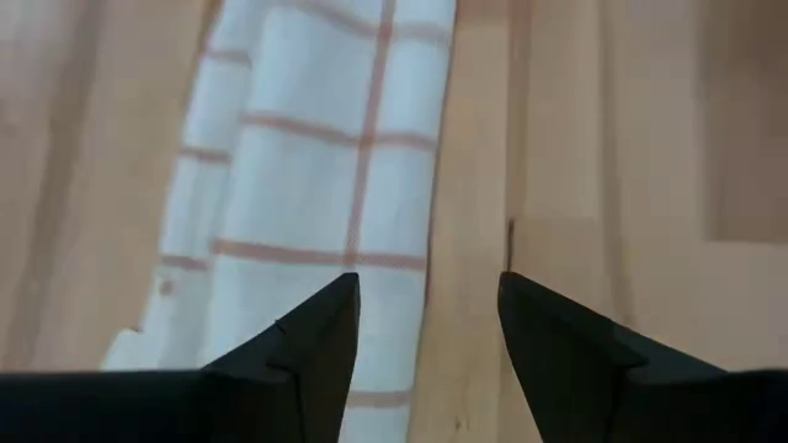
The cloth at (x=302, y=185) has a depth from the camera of 8 in.
